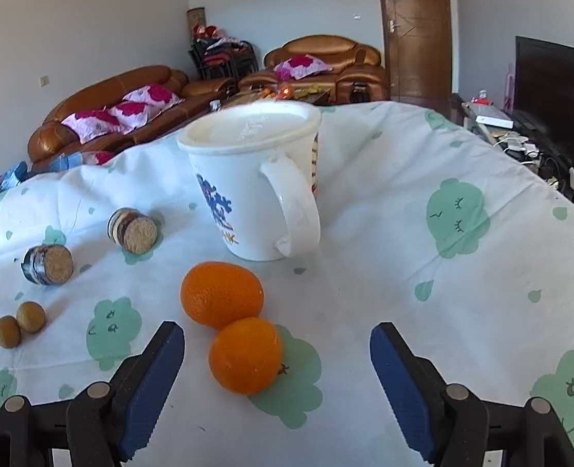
whether point (246, 266) is farther from the viewer than point (88, 119)
no
please estimate depth for point (520, 90)
[centimeters]
122cm
What depth does the camera see point (455, 312) at? [centimeters]
15cm
Between point (262, 7) and point (282, 89), how far is it? [centimeters]
251cm
In terms of distance from the camera, does point (262, 7) exceed point (282, 89)?
yes
Between point (88, 119) and point (520, 90), what's the distance? [centimeters]
287cm
camera to point (137, 46) distance pls
[centimeters]
290cm
